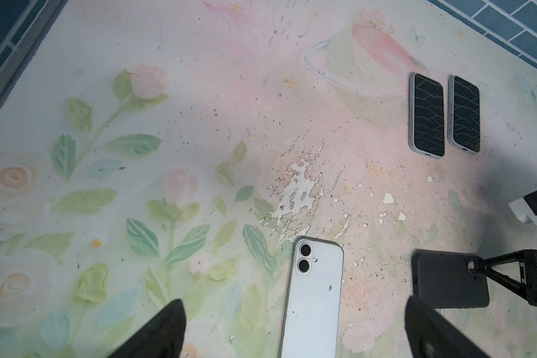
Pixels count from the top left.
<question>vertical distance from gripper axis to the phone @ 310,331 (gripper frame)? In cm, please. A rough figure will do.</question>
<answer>down by 20 cm</answer>
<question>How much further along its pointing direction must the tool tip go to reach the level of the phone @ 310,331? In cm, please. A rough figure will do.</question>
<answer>about 11 cm</answer>
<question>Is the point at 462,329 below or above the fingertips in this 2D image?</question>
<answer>below</answer>
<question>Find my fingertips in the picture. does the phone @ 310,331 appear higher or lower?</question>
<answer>lower</answer>
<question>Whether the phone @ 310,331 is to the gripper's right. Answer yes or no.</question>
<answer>yes</answer>
